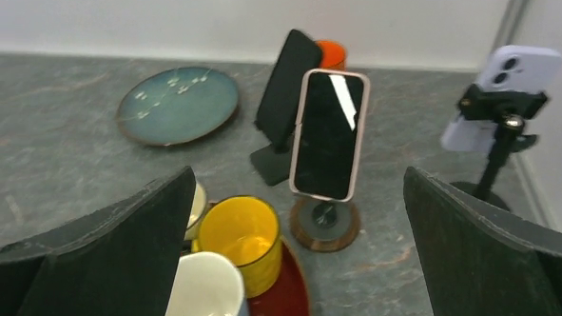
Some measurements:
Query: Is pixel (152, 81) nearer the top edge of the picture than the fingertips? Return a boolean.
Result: True.
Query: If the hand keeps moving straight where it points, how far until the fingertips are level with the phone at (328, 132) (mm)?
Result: The axial distance from the jaws to the phone at (328, 132) is 191 millimeters.
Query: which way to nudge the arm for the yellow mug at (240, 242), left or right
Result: For alignment with the yellow mug at (240, 242), the direction of travel is left.
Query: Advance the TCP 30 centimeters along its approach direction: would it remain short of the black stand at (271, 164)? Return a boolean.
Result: False
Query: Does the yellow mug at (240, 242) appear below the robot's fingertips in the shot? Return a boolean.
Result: True.
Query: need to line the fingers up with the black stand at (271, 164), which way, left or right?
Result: Compared with the jaws, the black stand at (271, 164) is off to the left.
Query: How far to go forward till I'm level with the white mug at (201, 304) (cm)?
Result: The axial distance from the jaws to the white mug at (201, 304) is 1.6 centimeters.
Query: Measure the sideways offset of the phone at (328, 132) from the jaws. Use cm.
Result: The arm's lateral step to align the jaws with the phone at (328, 132) is 3.3 centimeters right.
